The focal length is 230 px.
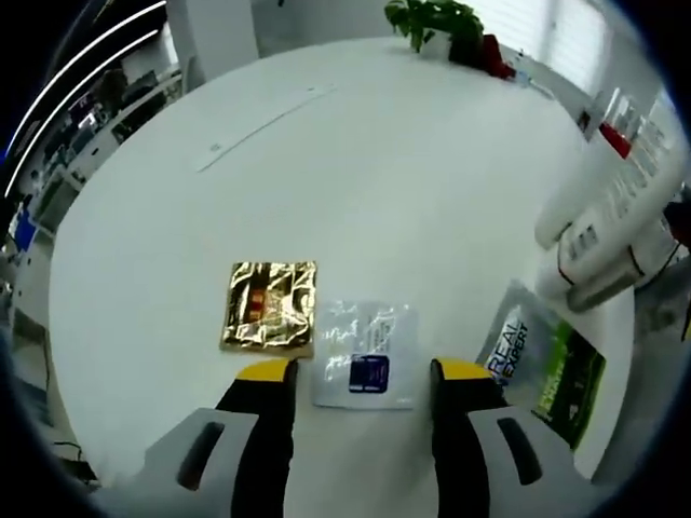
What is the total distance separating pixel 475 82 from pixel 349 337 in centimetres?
69.3

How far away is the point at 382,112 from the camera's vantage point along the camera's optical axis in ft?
0.868

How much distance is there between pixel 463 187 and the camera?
0.191 metres

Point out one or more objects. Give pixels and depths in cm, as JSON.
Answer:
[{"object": "blue label", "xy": [365, 369], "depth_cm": 12.0}, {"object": "white round table", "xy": [410, 194], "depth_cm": 18.4}, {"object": "crinkled gold foil sachet", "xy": [269, 319], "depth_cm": 13.4}]

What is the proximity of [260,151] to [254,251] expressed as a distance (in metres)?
0.135

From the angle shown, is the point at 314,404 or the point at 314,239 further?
the point at 314,239

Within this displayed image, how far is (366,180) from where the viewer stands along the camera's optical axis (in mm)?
193

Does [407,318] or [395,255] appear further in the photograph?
[395,255]

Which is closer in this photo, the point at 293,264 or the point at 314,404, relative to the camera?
the point at 314,404

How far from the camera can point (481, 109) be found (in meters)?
0.302

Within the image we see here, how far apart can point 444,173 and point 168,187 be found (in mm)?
318

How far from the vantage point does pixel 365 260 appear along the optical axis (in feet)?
0.507

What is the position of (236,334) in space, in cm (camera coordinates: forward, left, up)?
(13.0, 7.4, -5.0)

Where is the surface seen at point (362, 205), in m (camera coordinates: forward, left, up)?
(0.179, -0.009, 0.041)

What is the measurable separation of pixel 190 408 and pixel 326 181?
21.2 centimetres

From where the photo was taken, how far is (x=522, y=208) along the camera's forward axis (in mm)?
180

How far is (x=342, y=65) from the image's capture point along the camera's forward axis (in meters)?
0.425

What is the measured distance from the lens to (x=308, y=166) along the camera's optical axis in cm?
20.5
